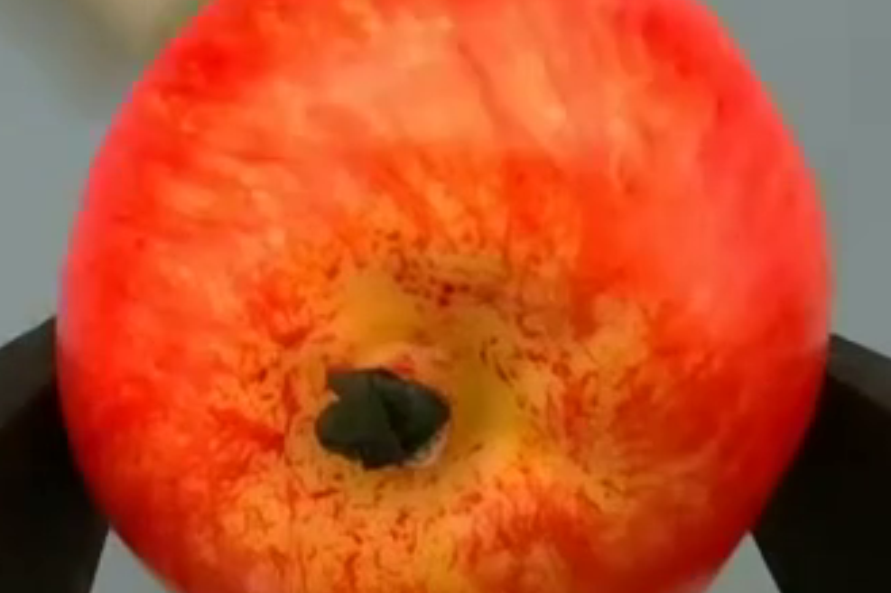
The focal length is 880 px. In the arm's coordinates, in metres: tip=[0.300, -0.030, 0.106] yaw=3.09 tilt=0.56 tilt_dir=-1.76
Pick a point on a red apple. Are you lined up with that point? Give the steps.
Red apple: at (450, 282)
Where the gripper would land: (415, 340)
Error right in the image ≈ -0.005 m (as if seen from straight overhead; perspective puts the point's pixel right of the landing spot)
Error up in the image ≈ 0.003 m
Image right, in the arm's axes = (cos(yaw), sin(yaw)) = (cos(3.09), sin(3.09)) = (-0.999, 0.052)
Image up, in the arm's axes = (-sin(yaw), cos(yaw)) = (-0.052, -0.999)
Move = error right × image right + error up × image up = -0.005 × (-0.999, 0.052) + 0.003 × (-0.052, -0.999) = (0.005, -0.003) m
Target = tip + move = (0.300, -0.030) + (0.005, -0.003) = (0.305, -0.033) m
Distance to move = √(0.005² + (-0.003)²) = 0.006 m
Lined up (within 0.02 m)? 0.006 < 0.02, so yes
